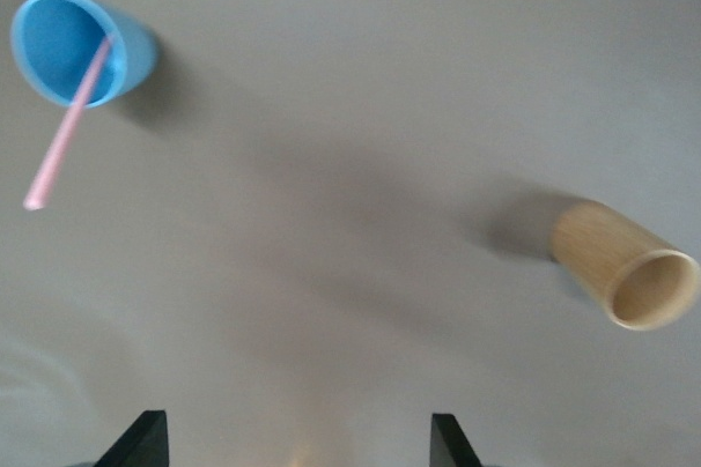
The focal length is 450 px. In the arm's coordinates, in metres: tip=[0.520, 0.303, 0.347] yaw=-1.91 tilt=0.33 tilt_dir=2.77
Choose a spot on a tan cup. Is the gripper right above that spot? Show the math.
Tan cup: pixel (648, 287)
Going straight down, the gripper lands at: (322, 175)
Gap right in the image: about 0.315 m
Gap up in the image: about -0.086 m
Image right, in the arm's axes = (cos(yaw), sin(yaw)) = (cos(-1.91), sin(-1.91)) = (-0.333, -0.943)
Image up, in the arm's axes = (-sin(yaw), cos(yaw)) = (0.943, -0.333)
Move = gap right * image right + gap up * image up = 0.315 * (-0.333, -0.943) + (-0.086) * (0.943, -0.333) = (-0.186, -0.268) m
Goal = tip + move = (0.520, 0.303) + (-0.186, -0.268) = (0.334, 0.035) m
Length of the move = sqrt((-0.186)^2 + (-0.268)^2) = 0.326 m
Lined up (within 0.02 m)? 0.326 >= 0.02, so no
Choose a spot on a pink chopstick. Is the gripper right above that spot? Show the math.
Pink chopstick: pixel (42, 187)
Going straight down, the gripper lands at: (322, 175)
Gap right in the image: about -0.184 m
Gap up in the image: about 0.042 m (measured parallel to the ground, though from here the point appears below the landing spot)
Image right, in the arm's axes = (cos(yaw), sin(yaw)) = (cos(-1.91), sin(-1.91)) = (-0.333, -0.943)
Image up, in the arm's axes = (-sin(yaw), cos(yaw)) = (0.943, -0.333)
Move = gap right * image right + gap up * image up = -0.184 * (-0.333, -0.943) + 0.042 * (0.943, -0.333) = (0.101, 0.160) m
Goal = tip + move = (0.520, 0.303) + (0.101, 0.160) = (0.621, 0.463) m
Length of the move = sqrt(0.101^2 + 0.160^2) = 0.189 m
Lined up (within 0.02 m)? 0.189 >= 0.02, so no
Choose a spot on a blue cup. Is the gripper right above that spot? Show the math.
Blue cup: pixel (59, 27)
Going straight down, the gripper lands at: (322, 175)
Gap right in the image: about -0.213 m
Gap up in the image: about 0.143 m
Image right, in the arm's axes = (cos(yaw), sin(yaw)) = (cos(-1.91), sin(-1.91)) = (-0.333, -0.943)
Image up, in the arm's axes = (-sin(yaw), cos(yaw)) = (0.943, -0.333)
Move = gap right * image right + gap up * image up = -0.213 * (-0.333, -0.943) + 0.143 * (0.943, -0.333) = (0.206, 0.153) m
Goal = tip + move = (0.520, 0.303) + (0.206, 0.153) = (0.726, 0.456) m
Length of the move = sqrt(0.206^2 + 0.153^2) = 0.257 m
Lined up (within 0.02 m)? 0.257 >= 0.02, so no
